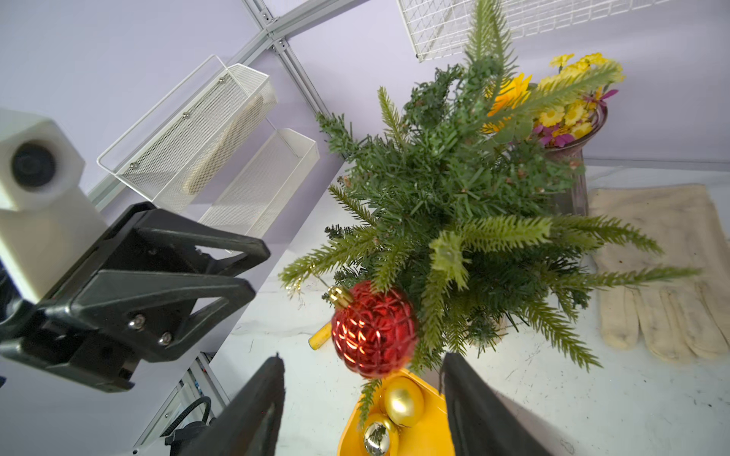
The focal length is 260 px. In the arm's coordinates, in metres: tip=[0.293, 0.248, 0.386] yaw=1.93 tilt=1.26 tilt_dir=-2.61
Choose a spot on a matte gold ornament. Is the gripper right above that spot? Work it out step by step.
Matte gold ornament: pixel (401, 396)
Going straight down, the gripper lands at: (490, 450)
Gap right in the image ≈ -0.097 m
Gap up in the image ≈ 0.056 m
Image right, in the arm's axes = (cos(yaw), sin(yaw)) = (cos(1.93), sin(1.93)) = (-0.352, 0.936)
Image up, in the arm's axes = (-sin(yaw), cos(yaw)) = (-0.936, -0.352)
Move = gap right * image right + gap up * image up = -0.097 * (-0.352, 0.936) + 0.056 * (-0.936, -0.352) = (-0.018, -0.111) m
Goal = tip + move = (0.293, 0.248) + (-0.018, -0.111) = (0.275, 0.137) m
Distance to move = sqrt((-0.018)^2 + (-0.111)^2) = 0.112 m
Lined up (within 0.02 m)? 0.112 >= 0.02, so no
